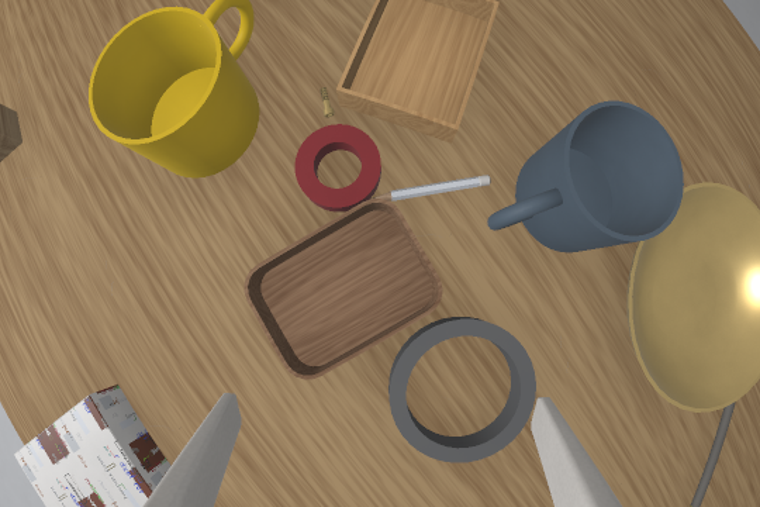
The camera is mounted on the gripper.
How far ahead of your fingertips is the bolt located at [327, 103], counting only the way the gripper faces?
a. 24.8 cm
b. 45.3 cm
a.
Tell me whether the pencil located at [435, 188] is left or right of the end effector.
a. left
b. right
b.
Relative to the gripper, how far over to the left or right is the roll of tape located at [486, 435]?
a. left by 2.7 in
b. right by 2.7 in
b.
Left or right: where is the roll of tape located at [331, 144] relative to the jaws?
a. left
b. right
a.
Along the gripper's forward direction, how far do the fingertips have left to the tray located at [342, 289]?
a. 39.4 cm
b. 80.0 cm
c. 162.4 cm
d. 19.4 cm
d.
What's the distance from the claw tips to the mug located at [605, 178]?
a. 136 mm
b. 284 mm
b.
